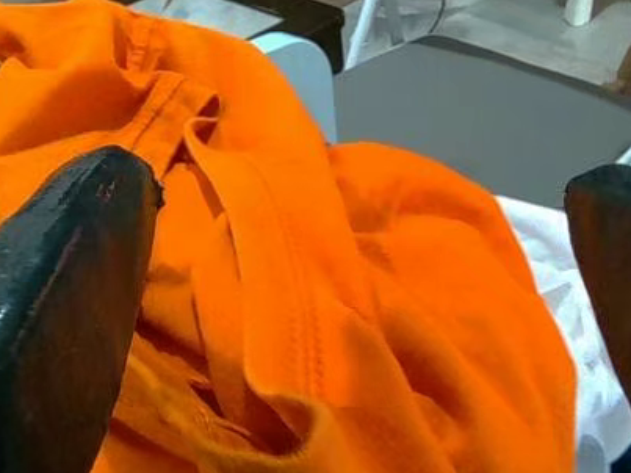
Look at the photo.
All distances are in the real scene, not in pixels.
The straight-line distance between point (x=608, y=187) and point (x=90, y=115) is 21.5 cm.
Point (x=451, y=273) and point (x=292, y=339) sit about 5.9 cm from each other.
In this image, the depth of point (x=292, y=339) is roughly 15.0 cm.
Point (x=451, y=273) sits 18.6 cm from the camera.
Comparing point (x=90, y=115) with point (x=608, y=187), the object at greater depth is point (x=90, y=115).
